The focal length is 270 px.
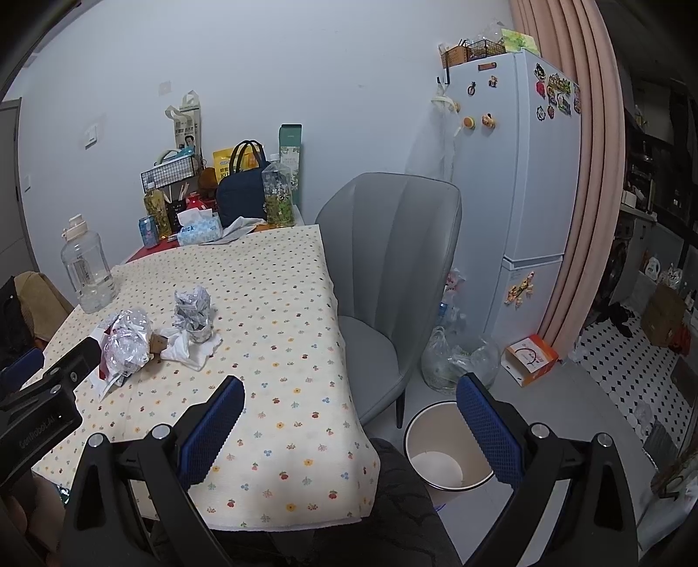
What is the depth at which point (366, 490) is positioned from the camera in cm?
20.5

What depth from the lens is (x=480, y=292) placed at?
3.681ft

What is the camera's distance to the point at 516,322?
3.635ft

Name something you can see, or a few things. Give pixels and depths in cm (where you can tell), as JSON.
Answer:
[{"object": "crumpled clear plastic bag", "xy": [126, 338]}, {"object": "white tissue", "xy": [187, 351]}, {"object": "white waste bin", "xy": [445, 449], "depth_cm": 68.0}, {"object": "white fridge", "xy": [523, 174], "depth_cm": 72.6}, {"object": "grey chair", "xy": [392, 270], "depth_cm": 73.4}, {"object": "grey paper ball", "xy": [192, 305], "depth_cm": 32.6}]

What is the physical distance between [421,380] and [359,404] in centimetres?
67.7

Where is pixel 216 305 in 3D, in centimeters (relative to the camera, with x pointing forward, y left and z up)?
(42.9, 23.1, -1.1)

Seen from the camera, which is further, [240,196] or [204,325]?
[240,196]

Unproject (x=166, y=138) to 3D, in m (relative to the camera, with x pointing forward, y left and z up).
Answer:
(0.828, 0.814, 0.717)

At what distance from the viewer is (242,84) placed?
0.804m

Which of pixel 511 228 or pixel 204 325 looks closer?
pixel 204 325

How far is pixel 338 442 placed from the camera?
22.5 cm

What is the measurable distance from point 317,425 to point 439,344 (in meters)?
0.934

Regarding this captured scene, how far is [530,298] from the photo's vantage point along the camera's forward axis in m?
1.053

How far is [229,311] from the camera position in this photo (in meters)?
0.411

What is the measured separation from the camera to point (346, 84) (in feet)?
2.979

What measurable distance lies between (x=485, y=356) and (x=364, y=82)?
1.289 meters

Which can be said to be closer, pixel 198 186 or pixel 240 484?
pixel 240 484

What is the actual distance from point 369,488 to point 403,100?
1.378 m
